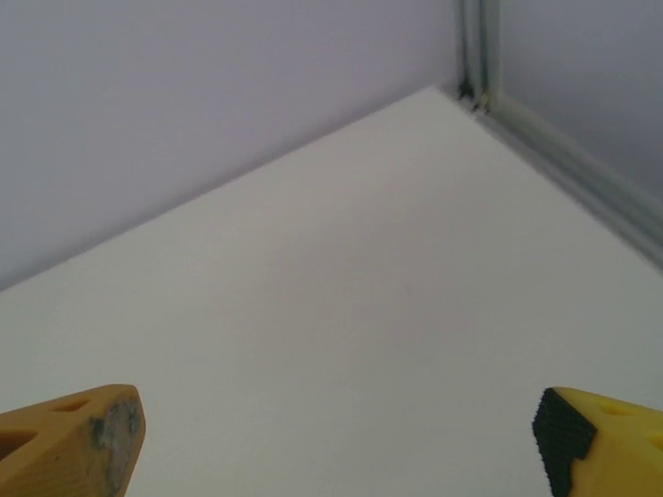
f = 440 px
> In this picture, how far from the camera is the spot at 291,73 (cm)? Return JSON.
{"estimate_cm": 45.1}
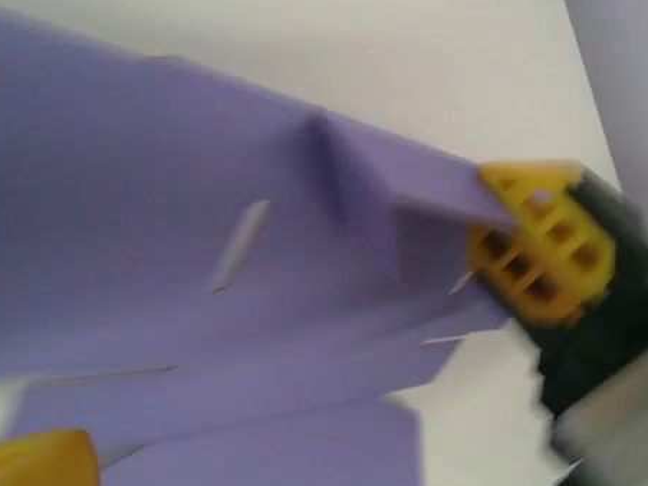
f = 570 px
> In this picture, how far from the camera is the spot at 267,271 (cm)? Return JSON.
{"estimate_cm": 30.2}
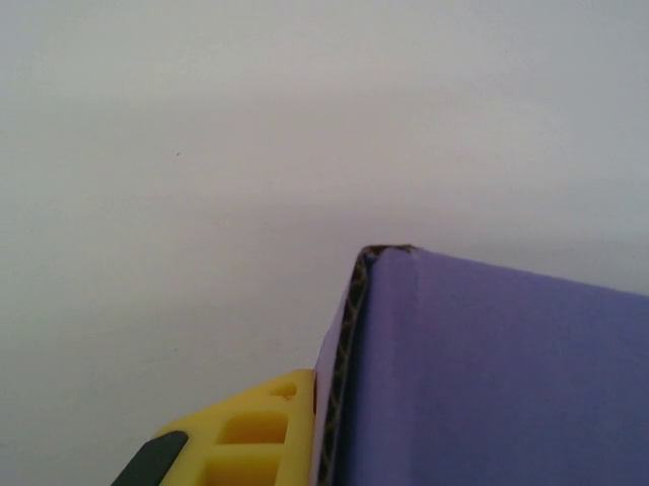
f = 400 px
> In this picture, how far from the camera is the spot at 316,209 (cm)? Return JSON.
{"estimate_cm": 16.2}
